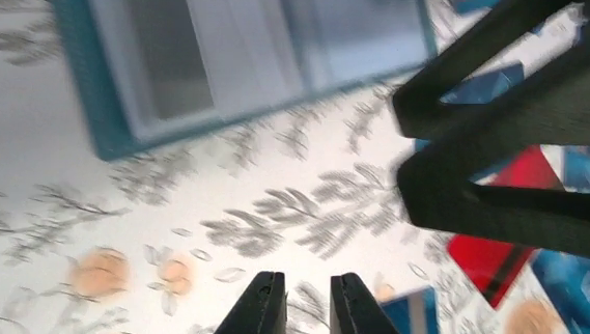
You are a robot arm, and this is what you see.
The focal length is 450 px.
What's the depth to the spot at pixel (x=15, y=30)? Report lengths in millimetres. Tell me briefly.
About 147 mm.
Which is farther out, the spot at pixel (x=530, y=99) or the spot at pixel (x=56, y=101)? Tell me briefly.
It would be the spot at pixel (x=56, y=101).
I want the one farther from the camera, the spot at pixel (x=39, y=16) or the spot at pixel (x=327, y=279). Tell me briefly.
The spot at pixel (x=327, y=279) lies farther out.
Straight-line distance, the spot at pixel (x=39, y=16) to the spot at pixel (x=15, y=30)? Report lengths in millimetres. Tell me briefly.
Straight line: 9 mm.
Calculate the distance from the spot at pixel (x=56, y=101) to the spot at pixel (x=58, y=194). Report lengths in millimetres. Tell me briefly.
Close to 32 mm.
